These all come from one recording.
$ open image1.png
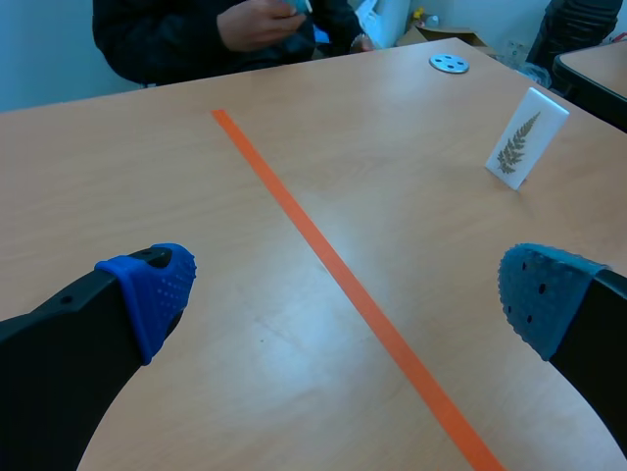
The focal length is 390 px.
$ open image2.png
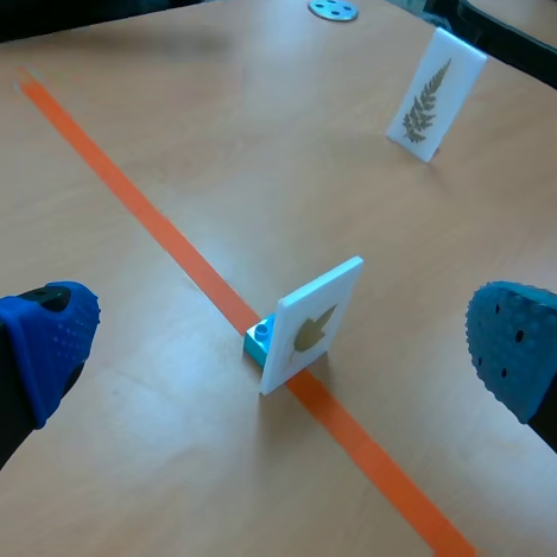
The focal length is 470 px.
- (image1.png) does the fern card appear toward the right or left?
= right
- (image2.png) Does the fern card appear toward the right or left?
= right
